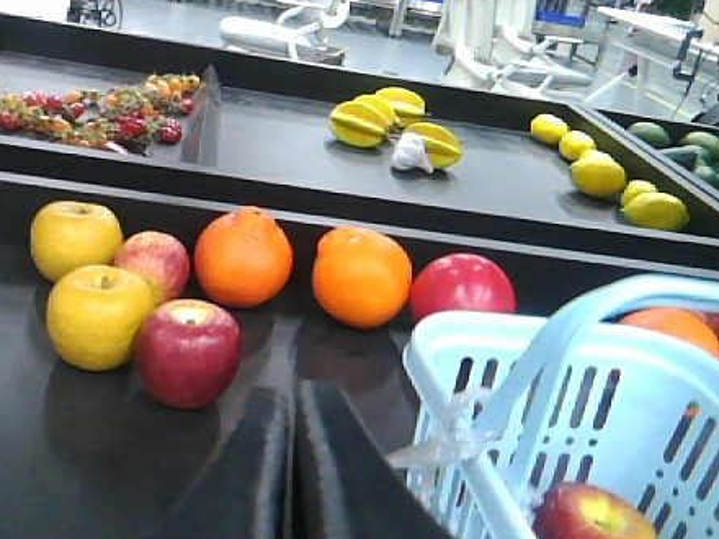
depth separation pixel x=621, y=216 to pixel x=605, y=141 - 20.6 centimeters
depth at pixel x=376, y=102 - 138.0 centimeters
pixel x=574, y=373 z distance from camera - 50.8 centimeters
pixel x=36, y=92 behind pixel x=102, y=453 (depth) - 61.9 centimeters
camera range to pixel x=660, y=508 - 51.5 centimeters
